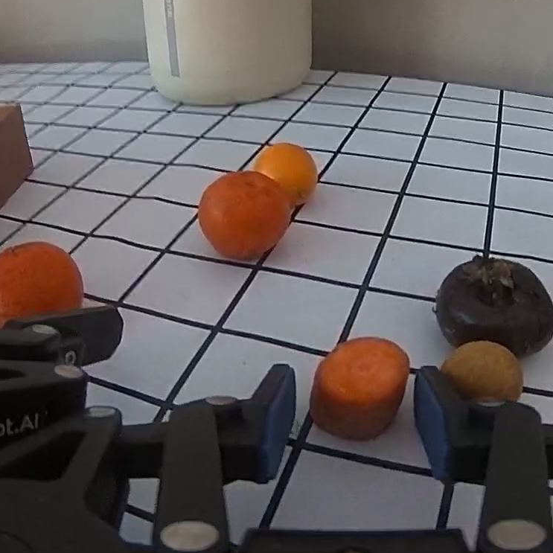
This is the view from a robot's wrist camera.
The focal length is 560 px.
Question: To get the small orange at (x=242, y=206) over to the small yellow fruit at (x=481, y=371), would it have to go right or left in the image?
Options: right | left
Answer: right

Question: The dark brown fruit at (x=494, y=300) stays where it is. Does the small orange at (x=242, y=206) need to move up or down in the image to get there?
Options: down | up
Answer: down

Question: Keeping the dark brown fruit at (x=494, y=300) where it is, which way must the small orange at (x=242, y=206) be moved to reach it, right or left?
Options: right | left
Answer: right

